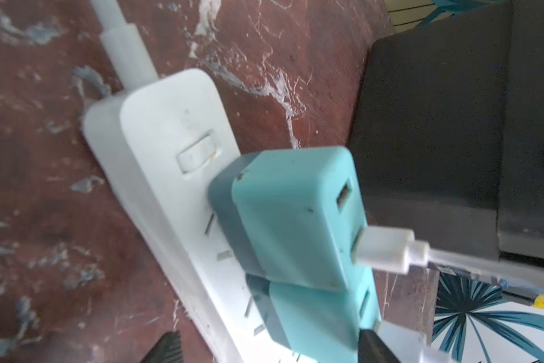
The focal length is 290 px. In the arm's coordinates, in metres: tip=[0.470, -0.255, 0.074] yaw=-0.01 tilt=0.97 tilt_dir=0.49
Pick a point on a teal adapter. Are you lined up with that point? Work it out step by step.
Teal adapter: pixel (284, 198)
Where the gripper would land if lowered straight down: (217, 316)
Offset right in the image ≈ -0.005 m (measured in the arm's xy plane; from this camera angle, the point appears right of the landing spot)
Offset up in the image ≈ 0.046 m
Image right, in the arm's axes = (cos(yaw), sin(yaw)) = (cos(-0.01), sin(-0.01)) = (1.000, -0.010)
Image up, in the arm's axes = (-sin(yaw), cos(yaw)) = (0.010, 1.000)
Move = offset right × image right + offset up × image up = -0.005 × (1.000, -0.010) + 0.046 × (0.010, 1.000) = (-0.005, 0.046) m
New position = tip + move = (0.470, -0.255) + (-0.005, 0.046) = (0.465, -0.209) m
Distance to move = √((-0.005)² + 0.046²) = 0.046 m
Lined up (within 0.02 m)? 0.046 ≥ 0.02, so no
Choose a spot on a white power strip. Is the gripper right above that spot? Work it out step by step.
White power strip: pixel (159, 138)
Where the gripper would land if lowered straight down: (217, 316)
Offset right in the image ≈ -0.023 m
Offset up in the image ≈ 0.063 m
Image right, in the arm's axes = (cos(yaw), sin(yaw)) = (cos(-0.01), sin(-0.01)) = (1.000, -0.010)
Image up, in the arm's axes = (-sin(yaw), cos(yaw)) = (0.010, 1.000)
Move = offset right × image right + offset up × image up = -0.023 × (1.000, -0.010) + 0.063 × (0.010, 1.000) = (-0.022, 0.063) m
New position = tip + move = (0.470, -0.255) + (-0.022, 0.063) = (0.448, -0.192) m
Distance to move = √((-0.022)² + 0.063²) = 0.067 m
Lined up (within 0.02 m)? 0.067 ≥ 0.02, so no
